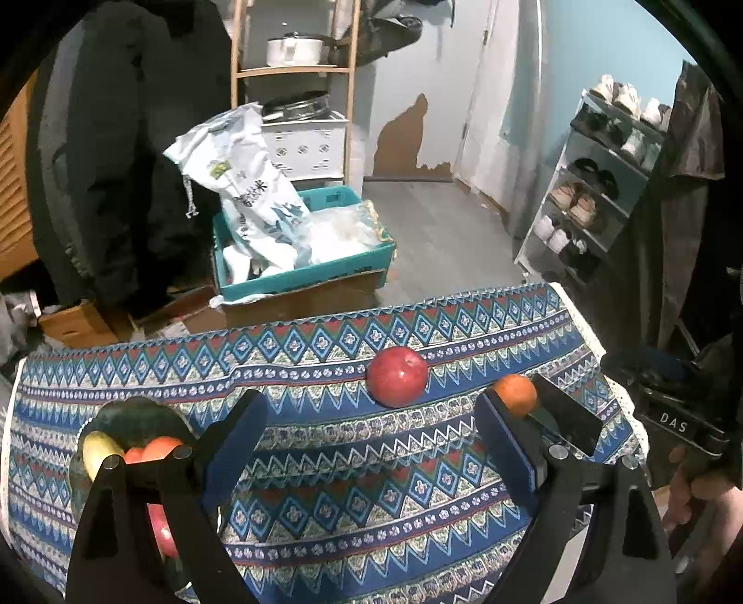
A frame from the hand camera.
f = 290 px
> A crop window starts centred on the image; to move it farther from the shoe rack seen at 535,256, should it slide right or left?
left
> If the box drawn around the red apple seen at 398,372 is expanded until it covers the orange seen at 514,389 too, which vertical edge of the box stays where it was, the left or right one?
left
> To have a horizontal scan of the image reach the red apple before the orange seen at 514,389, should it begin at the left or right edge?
left
